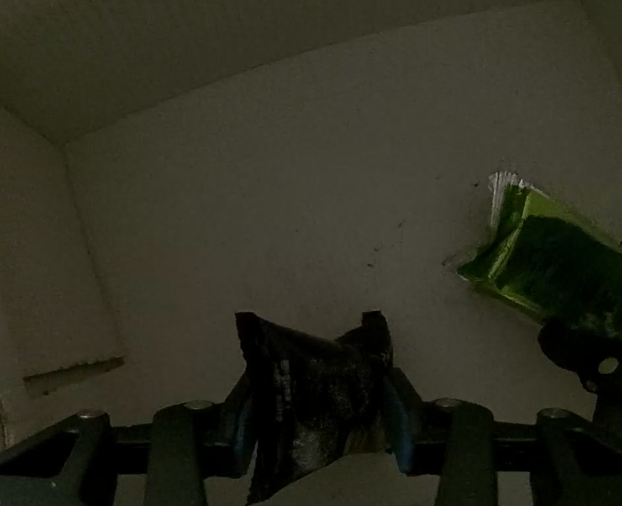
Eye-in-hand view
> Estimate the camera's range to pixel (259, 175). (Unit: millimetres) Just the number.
194
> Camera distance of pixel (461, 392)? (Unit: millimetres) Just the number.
190
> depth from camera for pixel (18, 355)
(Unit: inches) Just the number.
4.3
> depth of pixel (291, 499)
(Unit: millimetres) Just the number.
184
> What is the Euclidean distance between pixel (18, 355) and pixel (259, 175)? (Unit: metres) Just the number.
0.115
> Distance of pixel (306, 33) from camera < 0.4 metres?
Yes
